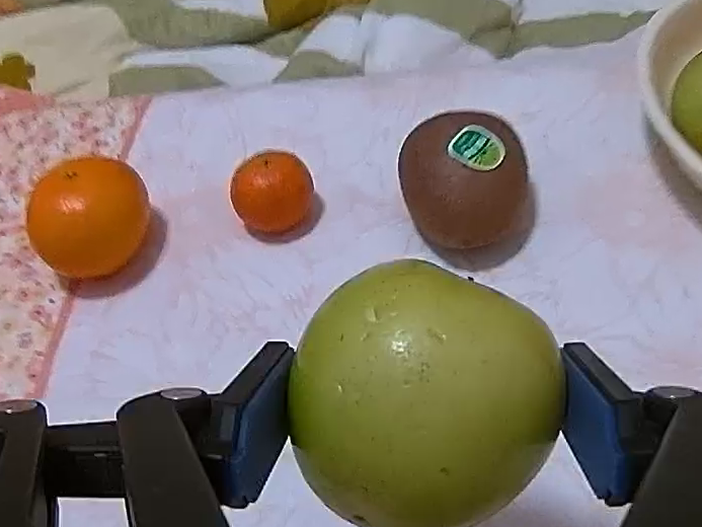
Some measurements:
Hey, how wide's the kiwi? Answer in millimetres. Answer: 51
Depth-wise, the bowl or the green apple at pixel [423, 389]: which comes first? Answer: green apple
